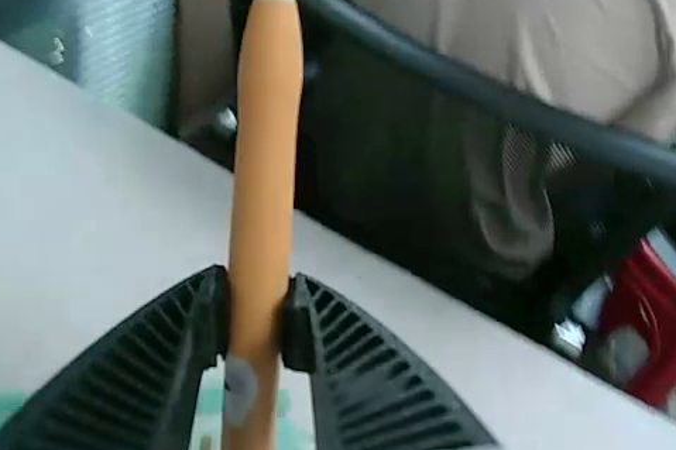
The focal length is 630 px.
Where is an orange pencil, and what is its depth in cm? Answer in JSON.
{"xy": [268, 88], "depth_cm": 12.6}
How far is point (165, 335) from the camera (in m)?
0.11
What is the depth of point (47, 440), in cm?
8.3
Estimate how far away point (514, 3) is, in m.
0.55
